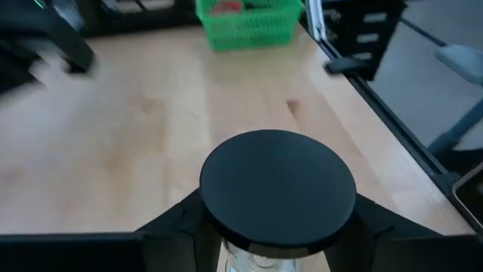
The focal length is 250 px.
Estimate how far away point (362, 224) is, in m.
0.065
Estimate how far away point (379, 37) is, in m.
0.510
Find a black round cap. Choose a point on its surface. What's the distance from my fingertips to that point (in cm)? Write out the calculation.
Where the fingertips would meet: at (266, 181), depth: about 11.0 cm
Black round cap: at (277, 185), depth: about 7.3 cm
Ahead = object depth - fingertip depth = 7.3 - 11.0 = -3.7 cm
Right of the fingertips: about 0.0 cm
Down from the fingertips: about -0.5 cm
Straight-line distance = sqrt(ahead^2 + right^2 + down^2) = sqrt((-3.7)^2 + 0.0^2 + (-0.5)^2) = 3.7 cm
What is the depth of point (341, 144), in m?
0.242
